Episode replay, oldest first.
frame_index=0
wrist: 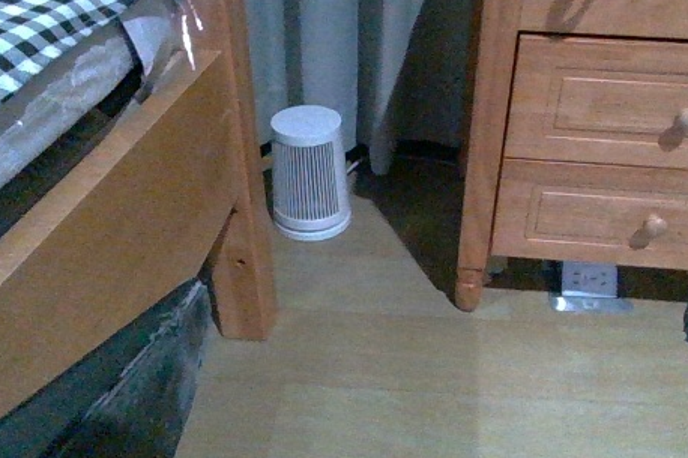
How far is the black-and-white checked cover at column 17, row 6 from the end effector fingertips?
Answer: 13.8 inches
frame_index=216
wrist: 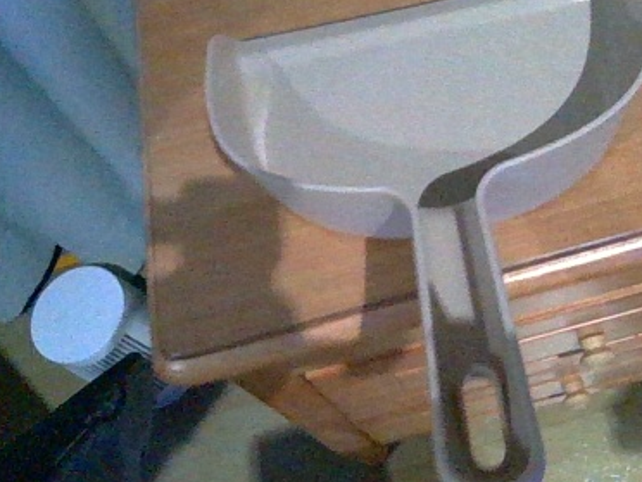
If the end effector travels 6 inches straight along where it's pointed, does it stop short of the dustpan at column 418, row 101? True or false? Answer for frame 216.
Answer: True
